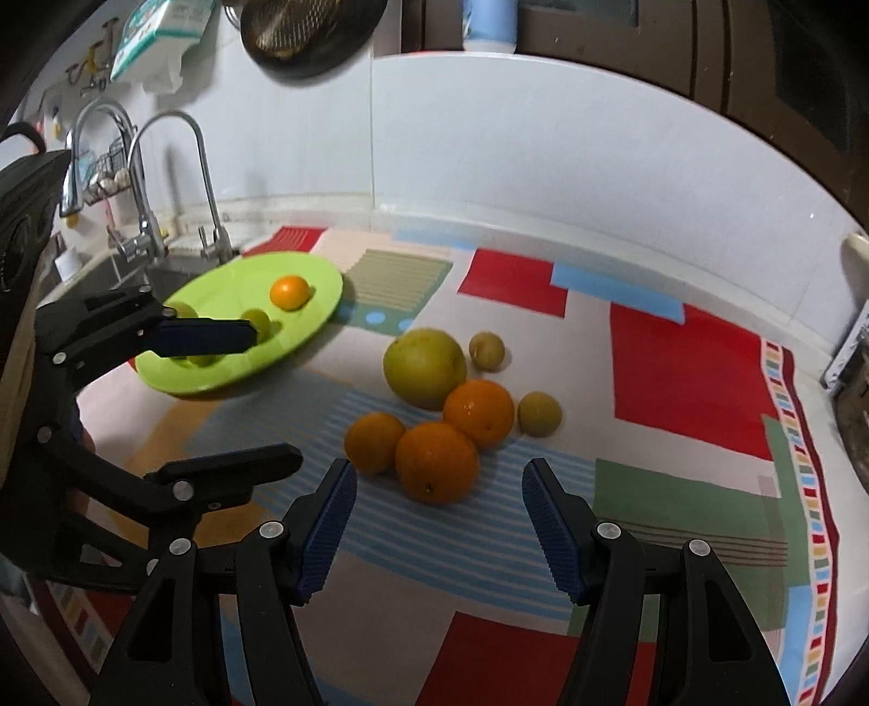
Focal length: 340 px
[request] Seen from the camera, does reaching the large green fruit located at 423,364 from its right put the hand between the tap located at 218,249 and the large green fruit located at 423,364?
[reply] No
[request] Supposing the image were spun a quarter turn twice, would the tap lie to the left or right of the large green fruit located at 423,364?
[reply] Right
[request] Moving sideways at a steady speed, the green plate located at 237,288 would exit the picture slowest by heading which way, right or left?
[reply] Right
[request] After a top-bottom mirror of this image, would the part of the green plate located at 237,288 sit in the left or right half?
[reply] Left
